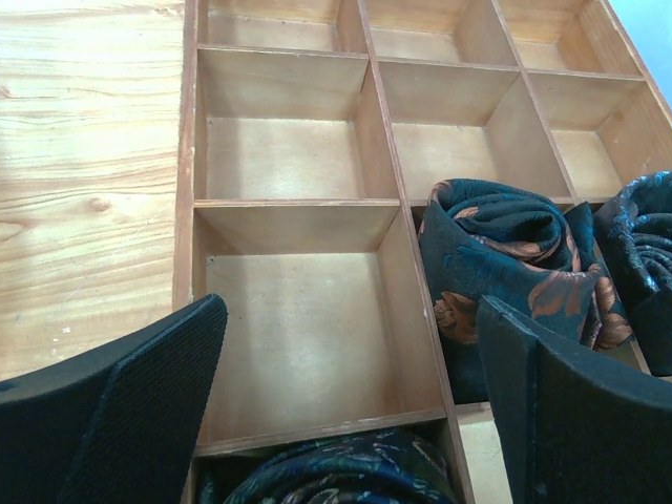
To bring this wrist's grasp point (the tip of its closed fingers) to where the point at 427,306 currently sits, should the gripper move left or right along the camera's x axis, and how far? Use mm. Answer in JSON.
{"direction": "right", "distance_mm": 29}

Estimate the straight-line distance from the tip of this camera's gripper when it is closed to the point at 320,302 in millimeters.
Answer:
58

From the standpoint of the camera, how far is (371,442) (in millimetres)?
130

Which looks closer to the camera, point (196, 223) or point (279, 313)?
point (196, 223)

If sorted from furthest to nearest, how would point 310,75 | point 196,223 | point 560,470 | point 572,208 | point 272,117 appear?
point 272,117 > point 310,75 > point 572,208 > point 196,223 > point 560,470

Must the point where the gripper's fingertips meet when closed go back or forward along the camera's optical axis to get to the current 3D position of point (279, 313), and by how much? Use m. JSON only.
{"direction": "forward", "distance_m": 0.053}

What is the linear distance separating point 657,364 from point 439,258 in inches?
3.69

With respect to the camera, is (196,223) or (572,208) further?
(572,208)

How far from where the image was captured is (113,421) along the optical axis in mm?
88

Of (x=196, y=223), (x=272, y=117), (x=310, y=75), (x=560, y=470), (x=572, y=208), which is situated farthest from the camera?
(x=272, y=117)

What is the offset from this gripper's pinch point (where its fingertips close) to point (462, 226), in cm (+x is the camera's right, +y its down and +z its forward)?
(4.1, -2.8, 1.1)

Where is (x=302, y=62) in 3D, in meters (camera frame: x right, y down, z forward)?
(-0.016, -0.092, 0.221)

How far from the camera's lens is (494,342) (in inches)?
4.99

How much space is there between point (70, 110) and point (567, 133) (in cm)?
28.7

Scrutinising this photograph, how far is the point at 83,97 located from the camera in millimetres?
242

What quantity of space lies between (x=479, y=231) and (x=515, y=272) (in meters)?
0.023

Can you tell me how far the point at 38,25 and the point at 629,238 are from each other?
320 mm

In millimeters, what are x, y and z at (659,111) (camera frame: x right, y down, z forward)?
(186, -81, 244)

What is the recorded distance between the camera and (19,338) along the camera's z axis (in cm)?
18.6

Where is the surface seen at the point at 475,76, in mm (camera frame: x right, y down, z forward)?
(76, -95, 238)

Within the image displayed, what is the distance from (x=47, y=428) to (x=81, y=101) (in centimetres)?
21.8

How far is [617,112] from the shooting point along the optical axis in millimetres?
269

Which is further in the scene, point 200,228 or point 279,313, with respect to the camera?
point 279,313

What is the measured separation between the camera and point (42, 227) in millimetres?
207

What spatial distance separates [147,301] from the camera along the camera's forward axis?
0.200 m

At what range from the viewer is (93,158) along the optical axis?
8.91 inches

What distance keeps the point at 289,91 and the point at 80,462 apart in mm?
197
